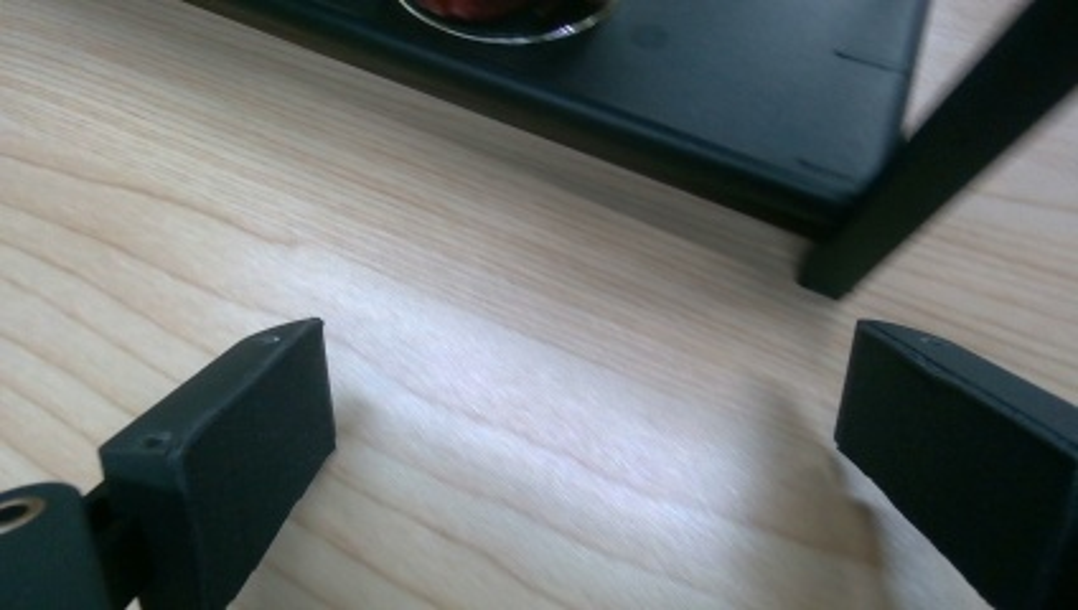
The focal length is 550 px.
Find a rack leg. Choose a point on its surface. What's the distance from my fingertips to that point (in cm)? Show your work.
Where the fingertips would meet: pixel (581, 336), depth: about 11.2 cm
Rack leg: pixel (941, 141), depth: about 8.0 cm
Forward = object depth - fingertip depth = 8.0 - 11.2 = -3.2 cm
Right of the fingertips: about 5.0 cm
Down from the fingertips: about -3.0 cm
Total distance = sqrt(forward^2 + right^2 + down^2) = sqrt((-3.2)^2 + 5.0^2 + (-3.0)^2) = 6.7 cm
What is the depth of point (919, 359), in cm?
7.2
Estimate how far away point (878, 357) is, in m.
0.08
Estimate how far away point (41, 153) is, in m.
0.13
